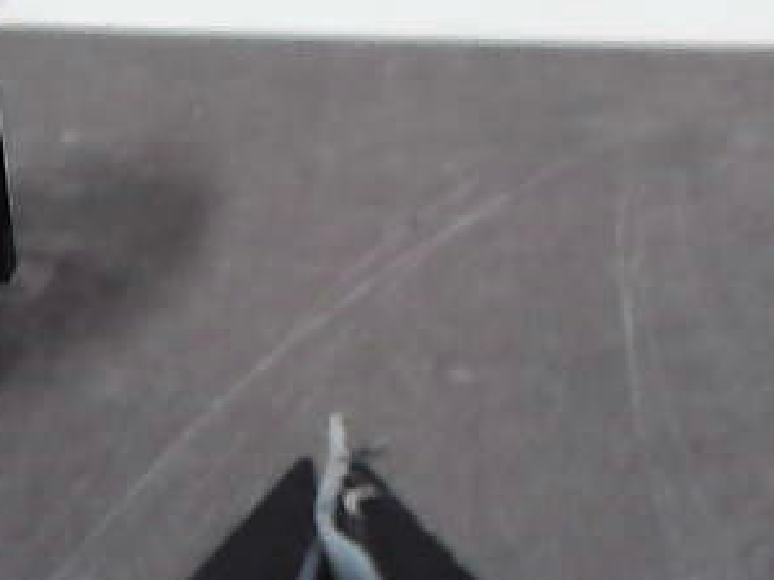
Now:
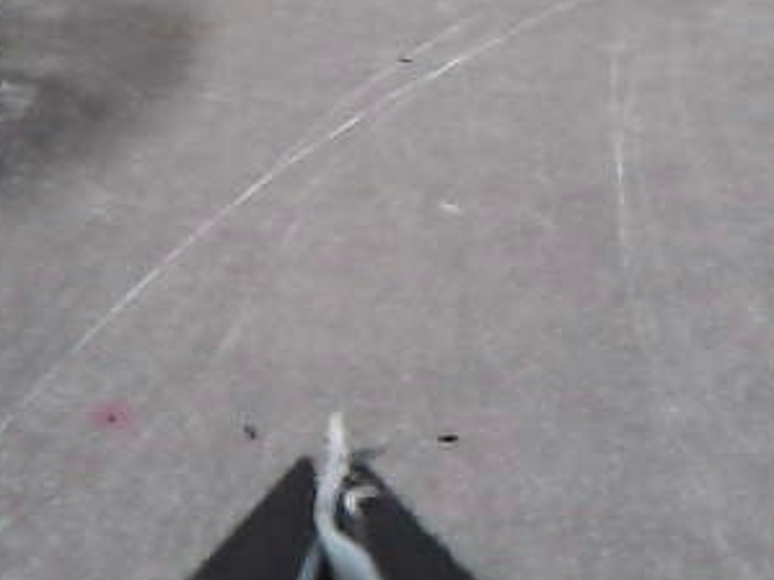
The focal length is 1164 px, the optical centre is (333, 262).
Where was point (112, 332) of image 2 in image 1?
[127, 520]
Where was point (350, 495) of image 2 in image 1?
on the gripper
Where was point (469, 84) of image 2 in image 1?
[477, 245]
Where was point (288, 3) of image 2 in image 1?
[298, 171]
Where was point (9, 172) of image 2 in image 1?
[26, 354]
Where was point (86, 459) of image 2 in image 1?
out of view
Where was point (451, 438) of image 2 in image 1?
out of view
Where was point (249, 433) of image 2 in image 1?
out of view
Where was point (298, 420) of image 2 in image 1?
out of view
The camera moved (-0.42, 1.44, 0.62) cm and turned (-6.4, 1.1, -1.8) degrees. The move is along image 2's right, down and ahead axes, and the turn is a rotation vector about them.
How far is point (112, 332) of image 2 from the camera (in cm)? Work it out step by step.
Match in image 1: (127, 520)
Lens distortion: small
Corrected for the turn = (127, 520) rotated by (6.4, -1.1, 1.8) degrees = (102, 380)
Shift in y = 380 - 332 = 48 px
Pixels from centre = 380 - 262 = 118 px
Depth = (focal length · move down - pixels from centre · move ahead) / shift = (1164 · 1.44 - 118 · 0.62) / 48 = (1676.16 - 73.16) / 48 = 1603 / 48 = 33.4 cm
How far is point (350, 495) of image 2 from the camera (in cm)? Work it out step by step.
Match in image 1: it moves with the camera, so can't triangulate
Depth by eye ≈ 11.8 cm
